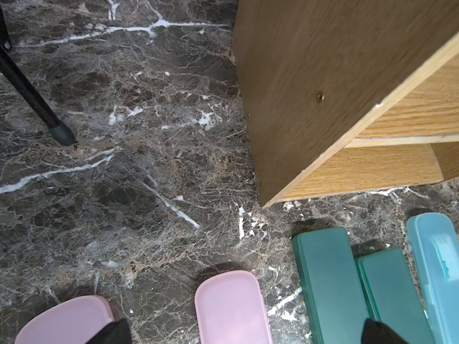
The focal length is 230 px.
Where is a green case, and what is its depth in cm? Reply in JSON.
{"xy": [330, 284], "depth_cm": 27.8}
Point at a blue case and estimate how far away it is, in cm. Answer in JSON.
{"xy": [455, 321], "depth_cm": 31.2}
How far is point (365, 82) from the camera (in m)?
0.126
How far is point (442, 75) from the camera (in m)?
0.196
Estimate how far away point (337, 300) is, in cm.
27.5
